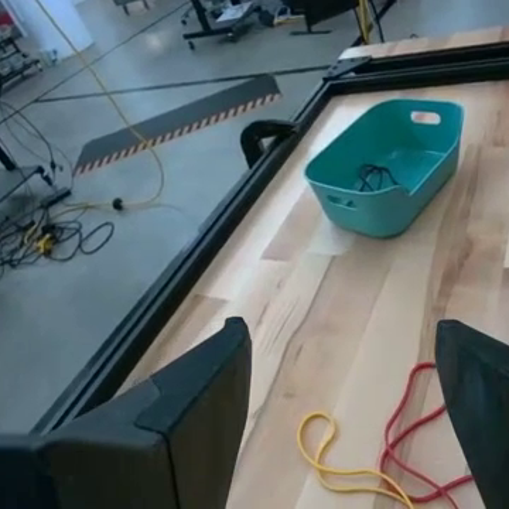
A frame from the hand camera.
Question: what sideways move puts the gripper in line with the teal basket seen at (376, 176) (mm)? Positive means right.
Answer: +66

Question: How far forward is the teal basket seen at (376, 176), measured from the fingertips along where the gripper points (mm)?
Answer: 389

